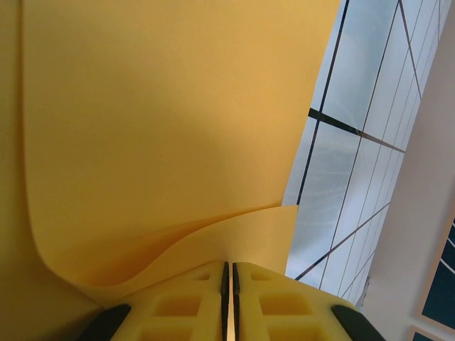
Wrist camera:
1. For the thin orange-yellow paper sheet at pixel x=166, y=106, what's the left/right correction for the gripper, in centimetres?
1.5 left
